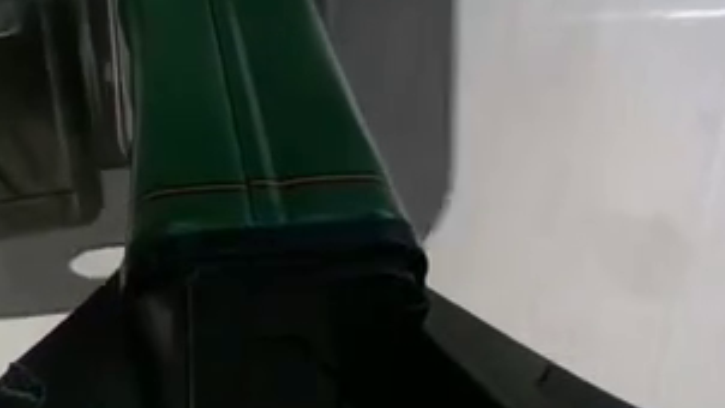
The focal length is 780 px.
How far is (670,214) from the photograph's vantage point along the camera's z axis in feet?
1.09

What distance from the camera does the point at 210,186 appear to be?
0.09 metres

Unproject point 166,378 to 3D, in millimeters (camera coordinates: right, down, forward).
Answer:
(-21, 19, 84)

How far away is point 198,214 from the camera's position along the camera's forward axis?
3.22 inches

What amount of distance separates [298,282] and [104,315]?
2.2cm

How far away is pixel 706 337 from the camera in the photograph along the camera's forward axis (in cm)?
35.8

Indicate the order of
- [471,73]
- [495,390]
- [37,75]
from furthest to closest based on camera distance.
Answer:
1. [471,73]
2. [37,75]
3. [495,390]

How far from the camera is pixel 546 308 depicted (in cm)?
32.9

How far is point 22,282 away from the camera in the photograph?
0.562 feet

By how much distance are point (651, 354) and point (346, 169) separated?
0.967ft

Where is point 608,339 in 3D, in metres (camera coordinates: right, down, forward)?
(0.096, 0.054, 0.343)

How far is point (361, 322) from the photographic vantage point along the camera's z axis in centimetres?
8.8

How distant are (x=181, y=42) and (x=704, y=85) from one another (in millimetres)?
261

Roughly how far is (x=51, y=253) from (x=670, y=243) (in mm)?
251

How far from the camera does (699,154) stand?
1.071ft

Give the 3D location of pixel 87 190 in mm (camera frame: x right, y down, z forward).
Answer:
(-62, -3, 168)

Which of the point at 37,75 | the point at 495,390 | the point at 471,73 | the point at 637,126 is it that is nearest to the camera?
the point at 495,390

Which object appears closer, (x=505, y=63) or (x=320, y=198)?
(x=320, y=198)

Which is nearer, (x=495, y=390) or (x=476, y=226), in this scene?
(x=495, y=390)

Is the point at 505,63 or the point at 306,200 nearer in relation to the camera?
the point at 306,200

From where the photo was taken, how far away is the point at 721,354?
1.191 ft

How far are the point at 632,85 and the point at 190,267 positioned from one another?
0.26 metres

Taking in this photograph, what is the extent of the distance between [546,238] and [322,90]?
0.23 m
